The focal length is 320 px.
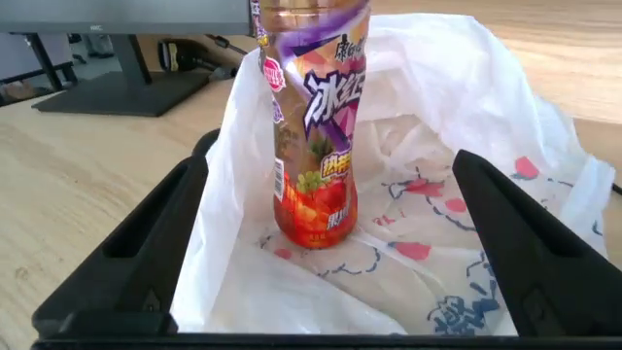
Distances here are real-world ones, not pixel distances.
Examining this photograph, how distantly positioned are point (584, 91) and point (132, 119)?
0.62 meters

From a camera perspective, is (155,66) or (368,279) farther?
(155,66)

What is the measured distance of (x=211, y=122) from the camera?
0.45m

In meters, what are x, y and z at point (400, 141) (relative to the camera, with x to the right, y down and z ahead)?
(0.095, -0.035, 0.329)

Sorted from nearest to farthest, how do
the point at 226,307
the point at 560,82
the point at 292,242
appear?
the point at 226,307 < the point at 292,242 < the point at 560,82

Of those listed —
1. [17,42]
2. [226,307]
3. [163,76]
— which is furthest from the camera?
[17,42]

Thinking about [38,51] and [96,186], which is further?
[38,51]

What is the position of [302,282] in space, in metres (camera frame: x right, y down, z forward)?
(-0.004, 0.070, 0.206)

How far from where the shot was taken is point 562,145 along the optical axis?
0.705ft

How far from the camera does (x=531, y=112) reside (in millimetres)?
232

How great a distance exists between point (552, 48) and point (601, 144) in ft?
0.46

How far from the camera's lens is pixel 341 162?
19.4 cm

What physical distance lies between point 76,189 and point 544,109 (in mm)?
438

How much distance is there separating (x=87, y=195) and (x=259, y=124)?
0.21 metres

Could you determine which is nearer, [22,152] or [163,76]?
[22,152]

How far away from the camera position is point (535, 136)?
0.760 feet

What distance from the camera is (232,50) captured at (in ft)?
2.12

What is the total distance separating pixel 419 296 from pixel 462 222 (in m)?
0.08

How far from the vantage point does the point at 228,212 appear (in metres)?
0.20

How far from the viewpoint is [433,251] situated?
8.81 inches

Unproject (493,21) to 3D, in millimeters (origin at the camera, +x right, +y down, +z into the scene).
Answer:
(238, -198, 405)

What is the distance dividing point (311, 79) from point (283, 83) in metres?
0.02

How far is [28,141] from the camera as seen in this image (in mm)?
437
